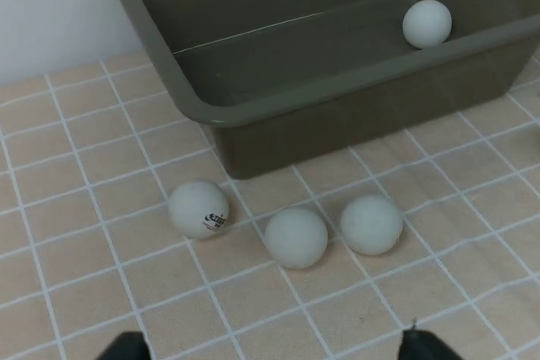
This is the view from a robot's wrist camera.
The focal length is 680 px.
Prompt: how wide the ball at pixel (x=371, y=221) is?
Response: approximately 3.9 centimetres

Prompt: Let me know the depth of the ball at pixel (x=371, y=221).
Response: approximately 42.7 centimetres

Prompt: What distance separates the ball at pixel (x=371, y=221) from the box at pixel (x=266, y=7)?
Response: approximately 26.9 centimetres

